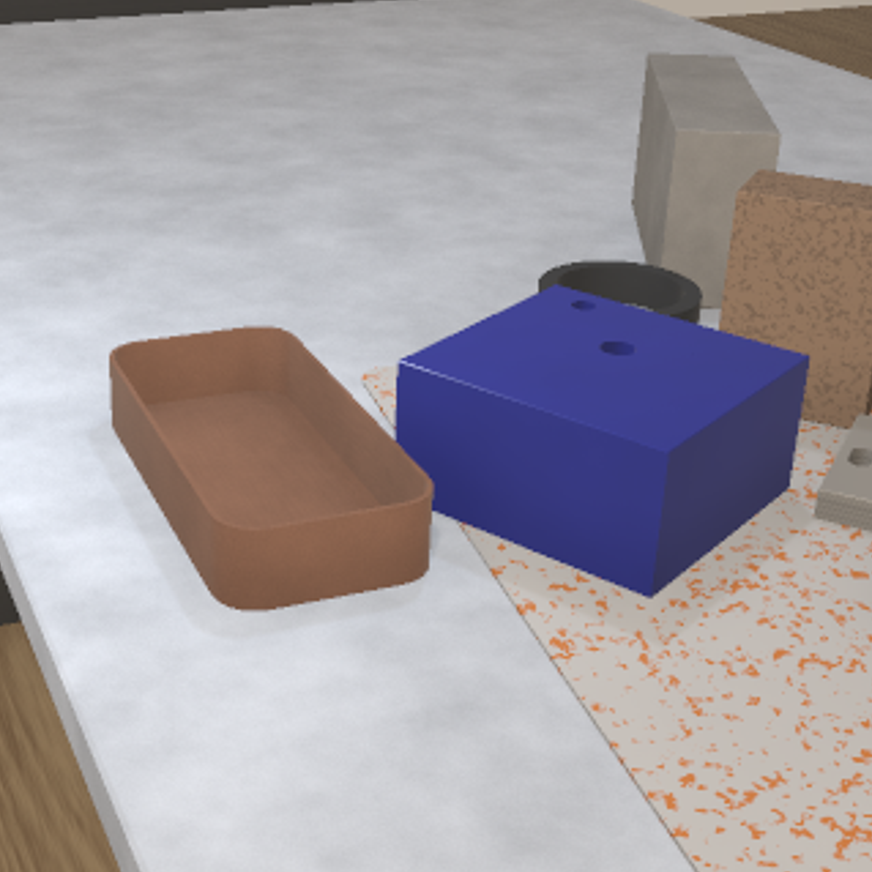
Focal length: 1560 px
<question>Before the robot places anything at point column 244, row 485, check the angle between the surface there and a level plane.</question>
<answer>0 deg</answer>
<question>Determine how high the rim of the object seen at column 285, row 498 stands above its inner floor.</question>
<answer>37 mm</answer>
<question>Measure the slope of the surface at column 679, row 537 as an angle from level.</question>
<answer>90 deg</answer>
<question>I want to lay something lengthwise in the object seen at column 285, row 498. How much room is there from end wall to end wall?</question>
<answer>205 mm</answer>
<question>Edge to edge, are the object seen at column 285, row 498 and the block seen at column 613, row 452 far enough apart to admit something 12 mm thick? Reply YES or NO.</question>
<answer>NO</answer>
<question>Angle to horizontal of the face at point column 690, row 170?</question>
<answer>90 deg</answer>
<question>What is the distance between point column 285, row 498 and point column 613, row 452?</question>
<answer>165 mm</answer>
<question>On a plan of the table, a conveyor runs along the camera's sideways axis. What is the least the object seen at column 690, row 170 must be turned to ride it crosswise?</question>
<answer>1 deg</answer>
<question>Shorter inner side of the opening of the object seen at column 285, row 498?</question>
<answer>96 mm</answer>
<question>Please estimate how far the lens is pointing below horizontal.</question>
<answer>26 deg</answer>
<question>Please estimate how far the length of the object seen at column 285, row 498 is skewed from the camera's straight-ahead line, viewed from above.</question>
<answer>26 deg</answer>
